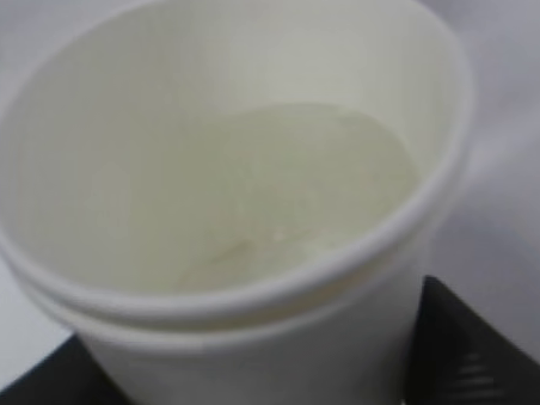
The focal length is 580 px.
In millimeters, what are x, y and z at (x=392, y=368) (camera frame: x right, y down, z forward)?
(20, 27, 98)

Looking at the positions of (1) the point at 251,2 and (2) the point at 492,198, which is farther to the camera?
(2) the point at 492,198

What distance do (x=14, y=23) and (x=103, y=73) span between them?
306 mm

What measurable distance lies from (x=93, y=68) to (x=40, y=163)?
0.020m

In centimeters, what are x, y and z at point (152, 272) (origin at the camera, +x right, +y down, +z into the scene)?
(-2.6, 1.5, 13.0)

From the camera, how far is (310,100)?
11.7 centimetres

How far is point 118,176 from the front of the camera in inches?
4.48

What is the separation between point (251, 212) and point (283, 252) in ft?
0.048

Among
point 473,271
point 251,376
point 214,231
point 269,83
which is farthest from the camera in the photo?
point 473,271

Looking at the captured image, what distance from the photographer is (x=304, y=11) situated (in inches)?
4.10

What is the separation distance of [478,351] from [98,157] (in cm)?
7.3

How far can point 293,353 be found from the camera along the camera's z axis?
71mm

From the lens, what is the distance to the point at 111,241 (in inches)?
4.49

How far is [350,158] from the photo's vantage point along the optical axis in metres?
0.121

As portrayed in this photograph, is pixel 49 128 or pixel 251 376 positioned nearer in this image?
pixel 251 376

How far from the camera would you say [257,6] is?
10.7cm

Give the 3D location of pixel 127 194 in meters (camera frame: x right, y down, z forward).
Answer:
(-0.028, -0.002, 0.117)

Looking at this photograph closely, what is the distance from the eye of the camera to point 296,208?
13.7 cm

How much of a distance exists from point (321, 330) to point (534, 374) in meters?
0.034

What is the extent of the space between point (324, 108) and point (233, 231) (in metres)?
0.043

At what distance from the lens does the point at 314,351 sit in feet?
0.240

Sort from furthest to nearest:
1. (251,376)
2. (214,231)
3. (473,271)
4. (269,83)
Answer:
(473,271) > (214,231) > (269,83) > (251,376)

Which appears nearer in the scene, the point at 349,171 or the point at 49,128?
the point at 49,128
